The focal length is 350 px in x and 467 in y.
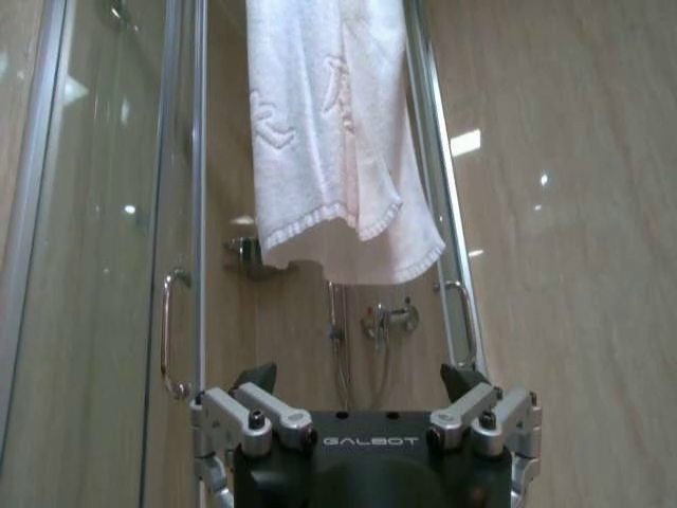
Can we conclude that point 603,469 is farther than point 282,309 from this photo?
No

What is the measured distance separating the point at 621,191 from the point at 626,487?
626 mm

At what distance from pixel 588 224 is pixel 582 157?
169 millimetres

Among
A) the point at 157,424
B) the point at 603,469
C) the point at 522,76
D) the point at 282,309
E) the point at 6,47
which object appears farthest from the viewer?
the point at 282,309

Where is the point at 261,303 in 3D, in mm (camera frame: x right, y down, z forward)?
(-365, 147, 1497)

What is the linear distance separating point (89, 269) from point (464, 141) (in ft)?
3.838

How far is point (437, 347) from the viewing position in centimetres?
117.9

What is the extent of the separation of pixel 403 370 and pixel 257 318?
2.159 feet

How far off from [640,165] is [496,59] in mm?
529

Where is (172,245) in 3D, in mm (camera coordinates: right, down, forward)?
(-300, -17, 592)

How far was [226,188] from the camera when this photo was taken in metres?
1.427

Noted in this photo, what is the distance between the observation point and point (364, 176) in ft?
1.949

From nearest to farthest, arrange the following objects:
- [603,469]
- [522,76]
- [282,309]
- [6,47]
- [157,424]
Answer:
1. [157,424]
2. [6,47]
3. [603,469]
4. [522,76]
5. [282,309]

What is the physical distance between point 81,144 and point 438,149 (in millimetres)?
877

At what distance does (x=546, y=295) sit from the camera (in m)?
1.069

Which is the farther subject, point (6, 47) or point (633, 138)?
point (633, 138)

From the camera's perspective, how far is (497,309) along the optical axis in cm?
111.9

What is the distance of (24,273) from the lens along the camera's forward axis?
2.307ft

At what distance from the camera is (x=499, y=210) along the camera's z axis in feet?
3.846

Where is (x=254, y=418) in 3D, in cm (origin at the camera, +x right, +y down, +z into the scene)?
(-3.3, 4.3, 12.3)

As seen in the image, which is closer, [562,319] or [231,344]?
[562,319]

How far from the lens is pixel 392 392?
1.205 meters

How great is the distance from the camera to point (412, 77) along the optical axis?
3.010ft
